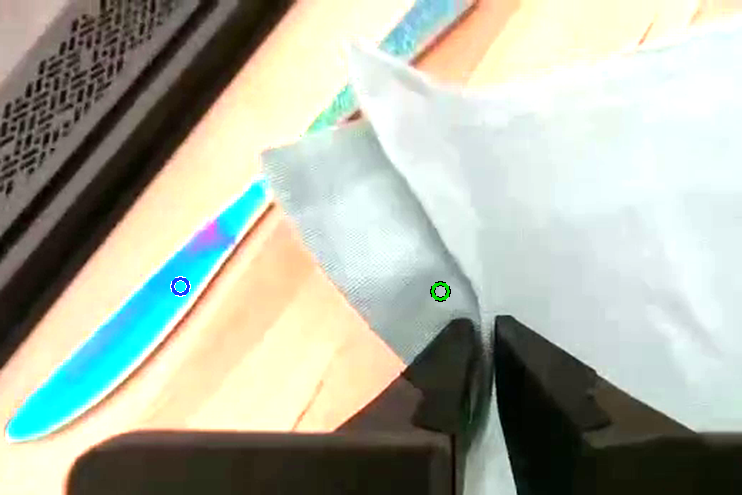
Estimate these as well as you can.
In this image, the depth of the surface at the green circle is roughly fourteen centimetres.
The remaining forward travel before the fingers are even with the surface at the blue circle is five centimetres.
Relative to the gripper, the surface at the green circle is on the left.
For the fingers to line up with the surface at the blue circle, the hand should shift ten centimetres to the left.
